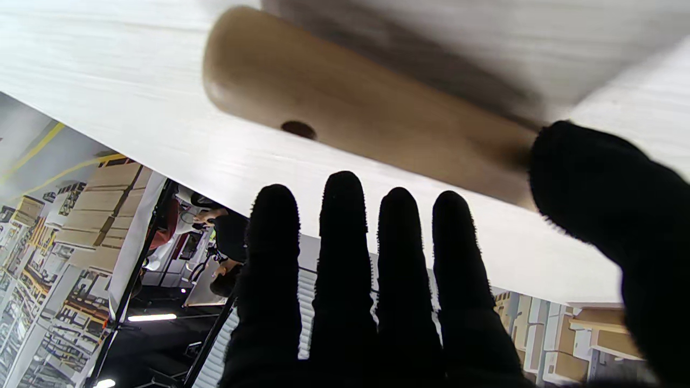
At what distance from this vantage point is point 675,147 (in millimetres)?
94

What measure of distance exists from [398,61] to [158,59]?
106mm

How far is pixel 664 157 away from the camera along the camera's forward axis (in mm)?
100

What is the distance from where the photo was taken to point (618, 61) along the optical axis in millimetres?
72

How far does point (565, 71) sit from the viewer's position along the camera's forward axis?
79 mm

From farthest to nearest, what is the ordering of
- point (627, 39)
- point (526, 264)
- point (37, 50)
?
1. point (526, 264)
2. point (37, 50)
3. point (627, 39)

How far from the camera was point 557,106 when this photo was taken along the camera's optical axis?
9.2 centimetres

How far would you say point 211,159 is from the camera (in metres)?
0.239

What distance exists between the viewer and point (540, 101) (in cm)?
9.2

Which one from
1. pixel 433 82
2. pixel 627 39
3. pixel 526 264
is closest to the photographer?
pixel 627 39

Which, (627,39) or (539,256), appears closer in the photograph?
(627,39)

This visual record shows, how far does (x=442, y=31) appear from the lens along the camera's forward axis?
0.255ft

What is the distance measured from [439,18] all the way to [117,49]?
0.447 feet

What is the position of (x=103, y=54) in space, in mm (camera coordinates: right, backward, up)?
(-115, -134, 64)

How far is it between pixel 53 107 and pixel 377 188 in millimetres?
259

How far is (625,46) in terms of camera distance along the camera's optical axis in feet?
0.224

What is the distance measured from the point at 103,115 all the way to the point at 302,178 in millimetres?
151

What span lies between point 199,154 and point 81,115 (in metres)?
0.094

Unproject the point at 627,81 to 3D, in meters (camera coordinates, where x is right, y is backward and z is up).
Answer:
(0.073, -0.076, 0.029)

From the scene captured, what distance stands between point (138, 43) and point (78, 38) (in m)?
0.034

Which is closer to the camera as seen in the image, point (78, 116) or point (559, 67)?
point (559, 67)

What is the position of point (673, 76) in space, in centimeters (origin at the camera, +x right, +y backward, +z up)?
(8.0, -7.1, 2.9)

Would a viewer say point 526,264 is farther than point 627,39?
Yes
